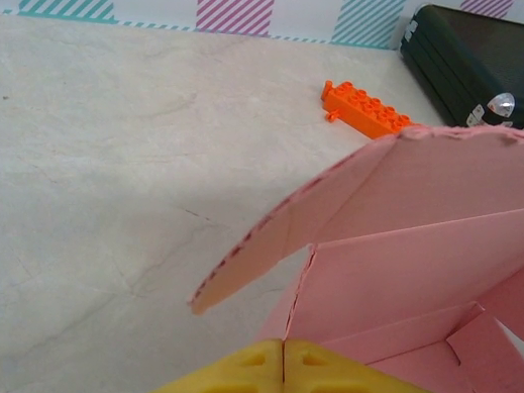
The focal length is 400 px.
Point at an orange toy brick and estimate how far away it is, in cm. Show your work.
Position in the image: (347, 103)
Opposite edges: (355, 128), (373, 98)
Span in pixels = √((373 - 355)² + (128 - 98)²) = 35 px
Actual span ≈ 3.4 cm
Distance = focal length × actual span / span in pixels = 400 × 3.4 / 35 = 38.9 cm
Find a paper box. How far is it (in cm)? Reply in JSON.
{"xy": [448, 234], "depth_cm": 11.8}
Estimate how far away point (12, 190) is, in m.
0.246
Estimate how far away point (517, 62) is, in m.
0.407
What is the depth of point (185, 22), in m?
0.443
